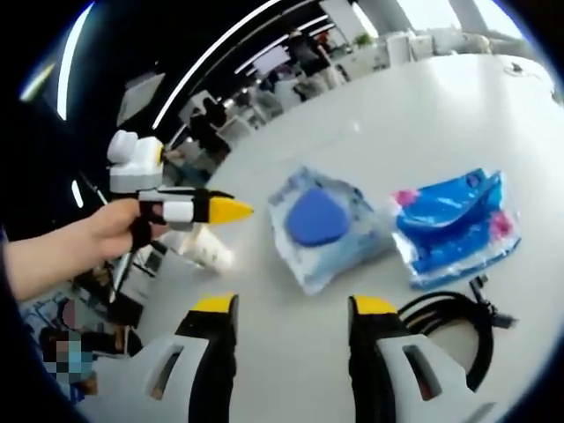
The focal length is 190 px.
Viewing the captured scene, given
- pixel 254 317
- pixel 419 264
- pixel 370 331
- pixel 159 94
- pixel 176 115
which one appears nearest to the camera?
pixel 370 331

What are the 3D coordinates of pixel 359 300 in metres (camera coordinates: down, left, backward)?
(0.046, -0.037, -0.088)

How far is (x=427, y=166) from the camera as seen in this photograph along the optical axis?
191 millimetres

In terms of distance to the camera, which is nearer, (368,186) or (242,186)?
(368,186)

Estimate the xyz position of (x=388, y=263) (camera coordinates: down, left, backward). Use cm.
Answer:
(4.6, -9.4, -16.0)

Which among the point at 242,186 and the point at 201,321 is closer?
the point at 201,321

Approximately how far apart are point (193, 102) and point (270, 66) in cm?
235.4

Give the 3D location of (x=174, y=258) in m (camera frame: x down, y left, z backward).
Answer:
(0.146, 0.396, -0.532)

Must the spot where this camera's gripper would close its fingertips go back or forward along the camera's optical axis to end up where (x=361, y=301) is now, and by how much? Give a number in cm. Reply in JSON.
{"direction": "back", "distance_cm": 4.1}

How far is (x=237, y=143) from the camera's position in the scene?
2625mm

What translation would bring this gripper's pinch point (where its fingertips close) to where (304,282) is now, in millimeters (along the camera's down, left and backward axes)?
(12, -2, -51)

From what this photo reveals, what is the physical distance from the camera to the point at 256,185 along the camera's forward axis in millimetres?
460

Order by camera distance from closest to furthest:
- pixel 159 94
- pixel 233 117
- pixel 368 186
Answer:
pixel 368 186 < pixel 233 117 < pixel 159 94

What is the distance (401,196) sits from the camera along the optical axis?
17.6 centimetres

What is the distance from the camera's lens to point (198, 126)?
2.730 metres

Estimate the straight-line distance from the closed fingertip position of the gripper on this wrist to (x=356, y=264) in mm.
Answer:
77

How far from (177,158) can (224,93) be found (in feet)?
6.145

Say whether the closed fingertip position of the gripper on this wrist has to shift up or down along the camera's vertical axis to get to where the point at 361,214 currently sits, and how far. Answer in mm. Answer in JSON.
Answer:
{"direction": "up", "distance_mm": 57}

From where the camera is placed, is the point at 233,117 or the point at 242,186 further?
the point at 233,117

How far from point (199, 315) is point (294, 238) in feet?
0.576

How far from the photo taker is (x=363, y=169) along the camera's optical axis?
0.871 ft

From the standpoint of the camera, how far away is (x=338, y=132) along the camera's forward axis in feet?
1.291

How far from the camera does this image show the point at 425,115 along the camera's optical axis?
25.1 cm

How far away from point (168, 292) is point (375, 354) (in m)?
0.539

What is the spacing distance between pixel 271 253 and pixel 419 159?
0.253 meters

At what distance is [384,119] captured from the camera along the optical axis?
0.321 metres

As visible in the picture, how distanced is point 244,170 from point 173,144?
4681 mm
